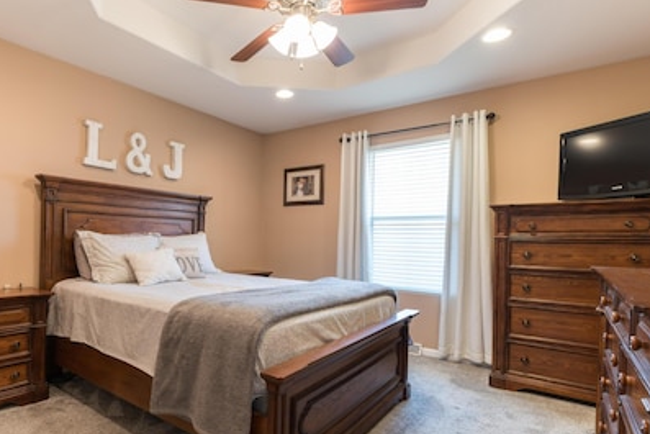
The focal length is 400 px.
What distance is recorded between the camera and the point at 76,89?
118 inches

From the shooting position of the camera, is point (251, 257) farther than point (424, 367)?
Yes

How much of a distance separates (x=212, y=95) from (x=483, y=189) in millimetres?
2615

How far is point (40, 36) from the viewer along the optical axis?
8.41ft

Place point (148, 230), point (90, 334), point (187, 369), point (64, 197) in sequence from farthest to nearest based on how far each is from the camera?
point (148, 230), point (64, 197), point (90, 334), point (187, 369)

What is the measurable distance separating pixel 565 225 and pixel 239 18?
107 inches

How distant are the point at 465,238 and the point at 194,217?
8.62 ft

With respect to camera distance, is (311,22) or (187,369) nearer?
(187,369)

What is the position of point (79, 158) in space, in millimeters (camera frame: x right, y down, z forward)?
(-2048, -490, 3021)

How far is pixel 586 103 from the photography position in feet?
11.8

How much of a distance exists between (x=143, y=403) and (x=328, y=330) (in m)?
1.10

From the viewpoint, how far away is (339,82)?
376 centimetres

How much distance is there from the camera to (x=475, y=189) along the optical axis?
151 inches

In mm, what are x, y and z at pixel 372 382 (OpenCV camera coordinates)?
(256, 989, 2383)

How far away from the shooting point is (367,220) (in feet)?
14.3

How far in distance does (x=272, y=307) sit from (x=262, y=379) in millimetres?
346

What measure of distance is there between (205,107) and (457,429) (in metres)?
3.57

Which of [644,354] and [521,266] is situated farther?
[521,266]

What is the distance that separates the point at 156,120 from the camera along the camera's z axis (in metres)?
3.69

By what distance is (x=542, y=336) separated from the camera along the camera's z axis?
123 inches

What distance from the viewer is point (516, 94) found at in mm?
3835

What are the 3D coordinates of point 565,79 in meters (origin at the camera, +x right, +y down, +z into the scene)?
(1.86, -1.08, 3.68)

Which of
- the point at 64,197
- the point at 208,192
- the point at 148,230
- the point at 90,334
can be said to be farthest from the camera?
the point at 208,192
